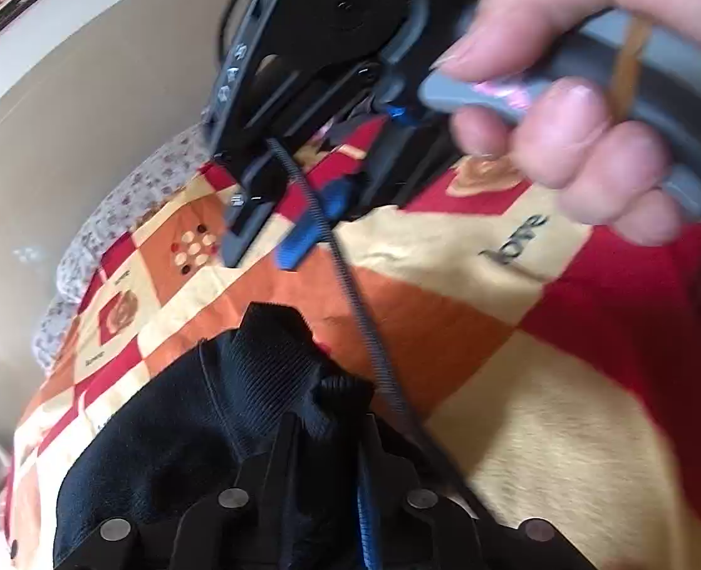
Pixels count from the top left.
The estimated distance from the point at (238, 365) to the dark pants at (181, 427) is 37 millimetres.
The estimated distance from the point at (100, 423) to the blanket at (551, 427) is 460 millimetres.
The estimated distance from the point at (55, 170) to the point at (237, 286) is 1310 millimetres.
The estimated distance from the point at (280, 24) to the point at (563, 371) is 156 millimetres.
Of the point at (55, 170) and the point at (563, 371), nearest the camera position is the point at (563, 371).
The blanket at (551, 427) lies at roughly 119 millimetres from the camera.
